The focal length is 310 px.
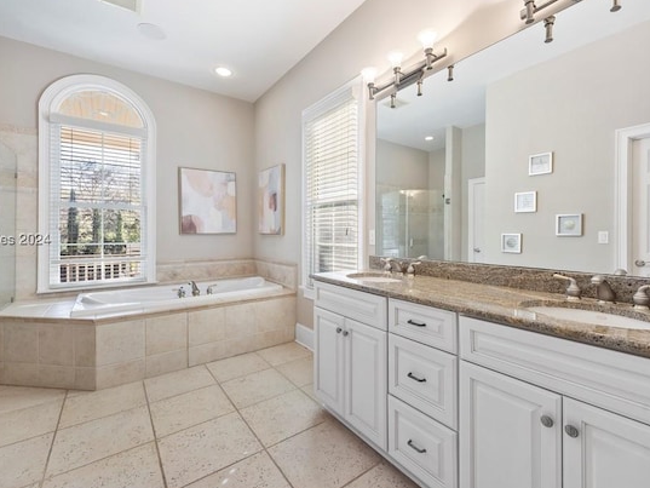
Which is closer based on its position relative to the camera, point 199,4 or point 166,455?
point 166,455

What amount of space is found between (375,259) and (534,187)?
3.87 feet

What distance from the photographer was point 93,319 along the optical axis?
238 centimetres

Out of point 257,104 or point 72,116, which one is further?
point 257,104

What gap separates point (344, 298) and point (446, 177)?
96cm

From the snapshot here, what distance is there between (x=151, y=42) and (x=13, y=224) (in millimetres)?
2035

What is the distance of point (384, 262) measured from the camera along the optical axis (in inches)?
89.0

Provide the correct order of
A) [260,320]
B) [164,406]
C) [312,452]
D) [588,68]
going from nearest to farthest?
[588,68], [312,452], [164,406], [260,320]

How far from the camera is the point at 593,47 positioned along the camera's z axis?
47.2 inches

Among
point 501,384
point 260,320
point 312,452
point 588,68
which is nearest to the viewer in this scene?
point 501,384

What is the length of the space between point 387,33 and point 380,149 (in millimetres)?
816

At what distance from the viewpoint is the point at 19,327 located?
2.43 meters

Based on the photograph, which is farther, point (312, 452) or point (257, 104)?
point (257, 104)

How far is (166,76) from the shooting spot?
3.56m

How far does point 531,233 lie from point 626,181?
0.39m

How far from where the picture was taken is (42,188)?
10.1 ft

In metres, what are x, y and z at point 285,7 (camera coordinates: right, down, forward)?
(-0.30, -1.85, 2.44)

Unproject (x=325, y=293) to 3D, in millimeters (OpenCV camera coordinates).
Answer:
(9, 304, 1923)

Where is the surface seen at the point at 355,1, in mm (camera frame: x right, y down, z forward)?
(243, -1867, 2374)

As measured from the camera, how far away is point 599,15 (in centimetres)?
119

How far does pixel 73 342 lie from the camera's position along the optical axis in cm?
239

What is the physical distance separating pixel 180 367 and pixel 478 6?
328 centimetres

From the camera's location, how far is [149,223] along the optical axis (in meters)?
3.59
